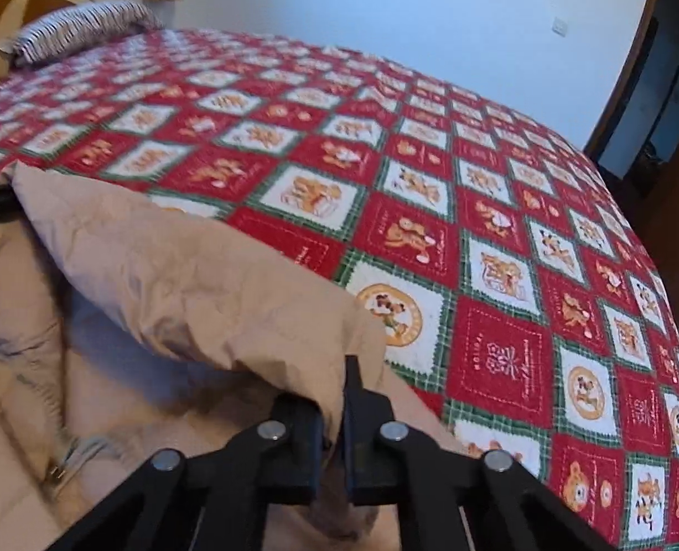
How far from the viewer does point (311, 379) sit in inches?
3.64

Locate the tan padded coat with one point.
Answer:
[6, 455]

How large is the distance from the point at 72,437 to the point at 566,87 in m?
2.185

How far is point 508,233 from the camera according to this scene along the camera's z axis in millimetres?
352

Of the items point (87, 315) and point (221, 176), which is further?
point (221, 176)

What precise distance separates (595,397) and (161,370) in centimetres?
32.9

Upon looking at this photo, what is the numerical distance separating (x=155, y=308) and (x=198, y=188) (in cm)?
21.0

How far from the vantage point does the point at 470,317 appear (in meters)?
0.253

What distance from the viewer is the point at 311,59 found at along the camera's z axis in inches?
28.87

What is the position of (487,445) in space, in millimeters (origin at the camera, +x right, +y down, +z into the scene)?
(96, 109, 184)

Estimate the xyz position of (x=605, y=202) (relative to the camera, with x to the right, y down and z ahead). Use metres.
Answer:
(0.555, -0.152, 0.534)

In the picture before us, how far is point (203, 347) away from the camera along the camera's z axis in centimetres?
10.2

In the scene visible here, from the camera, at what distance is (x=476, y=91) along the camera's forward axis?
5.109 feet

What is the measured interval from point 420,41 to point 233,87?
4.815ft

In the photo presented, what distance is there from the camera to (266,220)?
0.272 meters

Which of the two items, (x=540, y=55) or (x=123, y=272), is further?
(x=540, y=55)

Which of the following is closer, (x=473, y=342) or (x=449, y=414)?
(x=449, y=414)

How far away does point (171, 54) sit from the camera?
2.087ft
